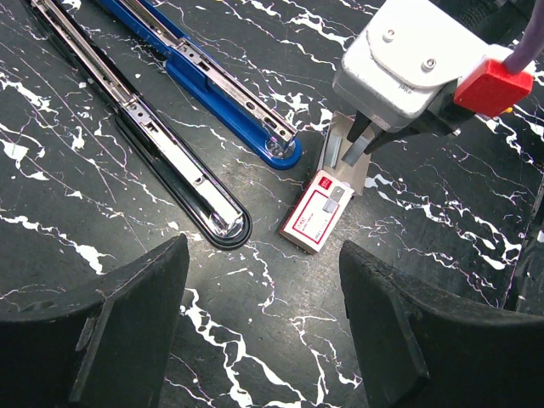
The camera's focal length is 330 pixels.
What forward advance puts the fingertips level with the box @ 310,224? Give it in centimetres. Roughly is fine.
9
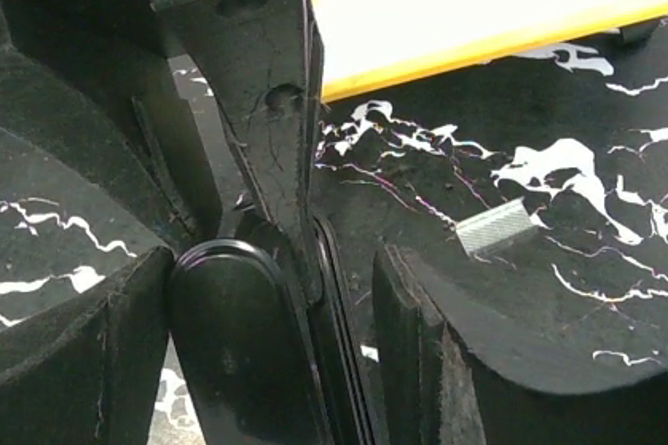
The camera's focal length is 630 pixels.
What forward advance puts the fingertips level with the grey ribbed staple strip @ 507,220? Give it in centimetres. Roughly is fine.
6
